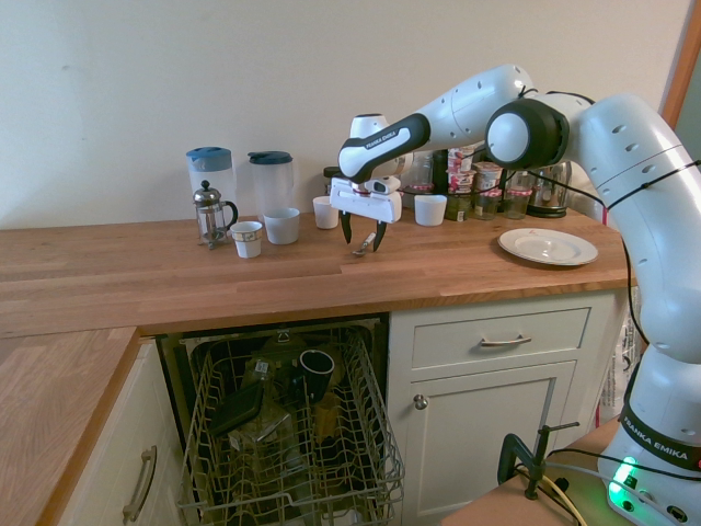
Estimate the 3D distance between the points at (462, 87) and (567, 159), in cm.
21.7
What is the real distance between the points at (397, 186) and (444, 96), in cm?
31.5
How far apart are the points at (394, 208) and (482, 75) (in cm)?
40.9
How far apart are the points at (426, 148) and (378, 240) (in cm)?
37.1
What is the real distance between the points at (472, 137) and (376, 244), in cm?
44.5
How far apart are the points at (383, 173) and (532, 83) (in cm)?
35.5
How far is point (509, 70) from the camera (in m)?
0.696
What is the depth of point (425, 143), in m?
0.813
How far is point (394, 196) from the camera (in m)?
1.080
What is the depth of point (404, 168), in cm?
99.8
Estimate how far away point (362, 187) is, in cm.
108.0
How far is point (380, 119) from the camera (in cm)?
100.9
